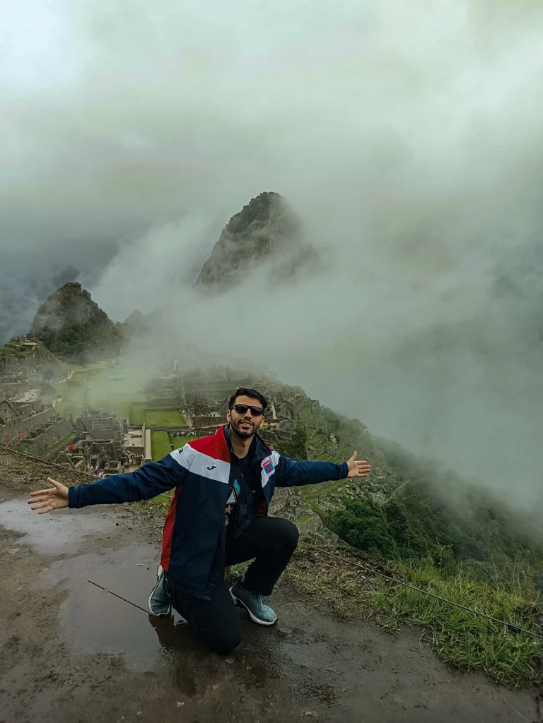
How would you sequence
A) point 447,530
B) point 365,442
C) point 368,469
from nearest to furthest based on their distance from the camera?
point 368,469
point 447,530
point 365,442

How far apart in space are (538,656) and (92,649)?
2979 mm

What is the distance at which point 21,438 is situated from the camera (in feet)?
73.8

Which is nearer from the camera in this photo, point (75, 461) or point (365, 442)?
point (75, 461)

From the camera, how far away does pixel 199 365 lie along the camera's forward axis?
65.9 meters

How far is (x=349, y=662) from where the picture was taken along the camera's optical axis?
3.02m

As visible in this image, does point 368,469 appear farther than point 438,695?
Yes

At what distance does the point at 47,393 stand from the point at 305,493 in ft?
81.4

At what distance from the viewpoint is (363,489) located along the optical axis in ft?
110

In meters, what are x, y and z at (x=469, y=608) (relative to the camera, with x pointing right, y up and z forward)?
(1.48, -1.85, 3.41)

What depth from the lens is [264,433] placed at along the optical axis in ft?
127

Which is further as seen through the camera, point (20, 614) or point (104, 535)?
point (104, 535)

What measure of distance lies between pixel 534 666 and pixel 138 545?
3.45 meters

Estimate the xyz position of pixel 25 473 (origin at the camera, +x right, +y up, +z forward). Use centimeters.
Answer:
(-368, -167, 684)

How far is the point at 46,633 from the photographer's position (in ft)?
10.6

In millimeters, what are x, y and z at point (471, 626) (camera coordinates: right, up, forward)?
(1428, -1898, 3275)

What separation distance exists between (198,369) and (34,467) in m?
54.9

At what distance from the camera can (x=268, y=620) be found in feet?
10.9

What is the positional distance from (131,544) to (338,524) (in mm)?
19232

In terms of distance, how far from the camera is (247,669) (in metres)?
2.85

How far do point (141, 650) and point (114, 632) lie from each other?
1.05ft

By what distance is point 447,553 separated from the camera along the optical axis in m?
22.1

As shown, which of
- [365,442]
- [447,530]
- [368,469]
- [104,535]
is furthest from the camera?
[365,442]
